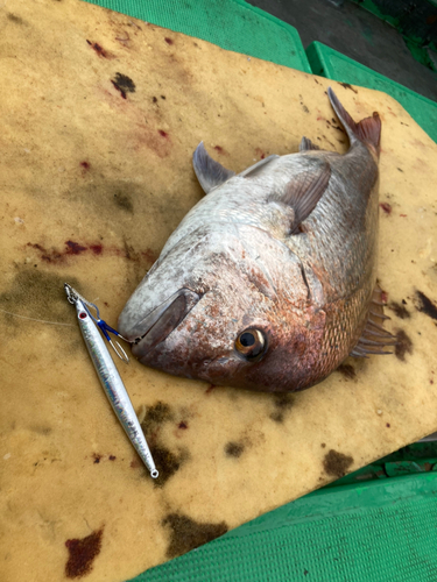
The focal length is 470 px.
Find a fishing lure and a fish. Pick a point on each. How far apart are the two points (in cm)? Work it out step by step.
Fishing lure: at (111, 371), depth ≈ 40.1 cm
Fish: at (270, 270), depth ≈ 41.5 cm
Difference in the image plane ≈ 16.3 cm
Depth difference = 41.5 − 40.1 = 1.4 cm
Straight-line distance = √(difference in the image plane² + depth difference²) = √(16.3² + 1.4²) = 16.4 cm
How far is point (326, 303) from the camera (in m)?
0.436
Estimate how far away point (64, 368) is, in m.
0.403
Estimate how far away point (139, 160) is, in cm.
53.2
